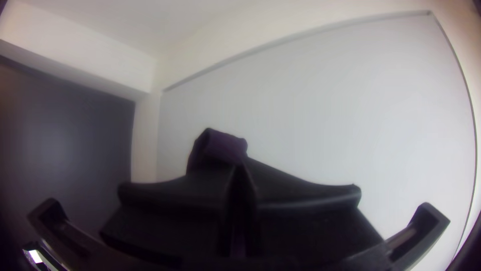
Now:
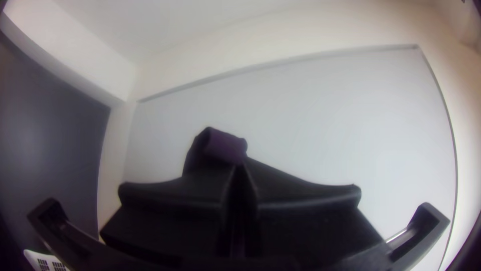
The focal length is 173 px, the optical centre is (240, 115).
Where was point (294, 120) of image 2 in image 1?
[319, 91]
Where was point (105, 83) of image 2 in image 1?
[127, 79]
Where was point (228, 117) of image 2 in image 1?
[255, 95]
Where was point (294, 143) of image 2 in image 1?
[321, 114]
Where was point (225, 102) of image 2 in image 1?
[250, 80]
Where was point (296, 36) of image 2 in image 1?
[311, 9]
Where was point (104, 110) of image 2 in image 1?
[129, 105]
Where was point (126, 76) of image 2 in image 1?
[146, 69]
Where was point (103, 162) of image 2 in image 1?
[134, 155]
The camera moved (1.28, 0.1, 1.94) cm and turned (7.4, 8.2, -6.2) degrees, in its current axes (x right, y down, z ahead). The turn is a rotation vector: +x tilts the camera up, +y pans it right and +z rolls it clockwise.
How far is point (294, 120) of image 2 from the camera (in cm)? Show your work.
Match in image 1: (319, 91)
Lens distortion: too large to triangulate
Depth ~ 62.6 cm
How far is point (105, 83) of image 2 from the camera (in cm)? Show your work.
Match in image 1: (127, 79)
Lens distortion: too large to triangulate
Depth ~ 109.1 cm
